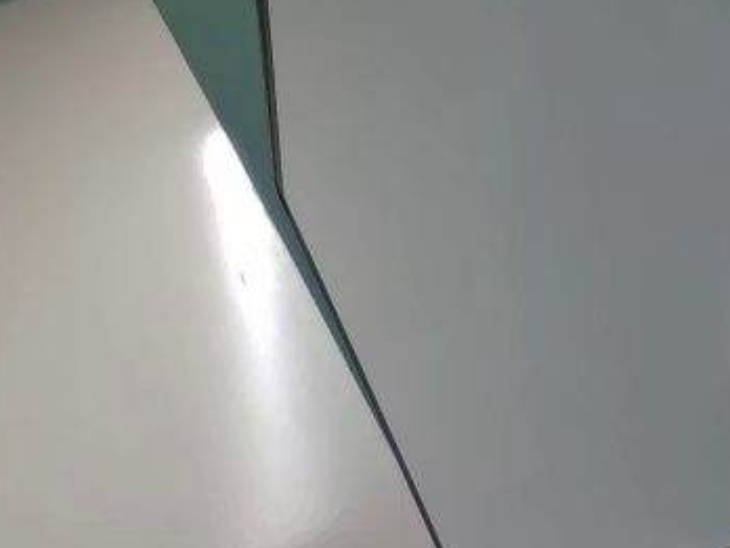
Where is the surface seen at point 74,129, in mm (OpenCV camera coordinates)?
(-359, -179, 1650)

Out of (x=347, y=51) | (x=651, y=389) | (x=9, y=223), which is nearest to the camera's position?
(x=651, y=389)

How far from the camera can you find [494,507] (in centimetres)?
66.6

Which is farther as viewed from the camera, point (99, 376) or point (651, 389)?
point (99, 376)

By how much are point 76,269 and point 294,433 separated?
1.126 feet

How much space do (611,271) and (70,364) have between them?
1111mm

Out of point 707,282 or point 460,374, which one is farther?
point 460,374

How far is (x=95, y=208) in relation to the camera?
1.564 m

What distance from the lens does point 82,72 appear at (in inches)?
67.55

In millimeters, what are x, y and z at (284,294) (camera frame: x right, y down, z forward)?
(-92, 24, 1475)

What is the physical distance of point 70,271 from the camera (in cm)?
150.3

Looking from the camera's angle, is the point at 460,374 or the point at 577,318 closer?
the point at 577,318

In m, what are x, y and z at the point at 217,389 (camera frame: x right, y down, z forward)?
(-0.159, 0.125, 1.389)

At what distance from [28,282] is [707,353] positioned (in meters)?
1.253

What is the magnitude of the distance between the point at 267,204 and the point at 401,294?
102.7 centimetres

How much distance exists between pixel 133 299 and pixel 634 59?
1204 mm

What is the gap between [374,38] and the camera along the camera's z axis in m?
0.556

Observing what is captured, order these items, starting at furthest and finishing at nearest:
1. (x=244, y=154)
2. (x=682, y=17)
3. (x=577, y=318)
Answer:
(x=244, y=154) → (x=577, y=318) → (x=682, y=17)

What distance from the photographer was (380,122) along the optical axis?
1.960 ft

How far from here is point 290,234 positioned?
5.408 feet

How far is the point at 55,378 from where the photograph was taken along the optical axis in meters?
1.406

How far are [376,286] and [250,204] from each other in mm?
824

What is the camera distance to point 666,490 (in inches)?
15.83
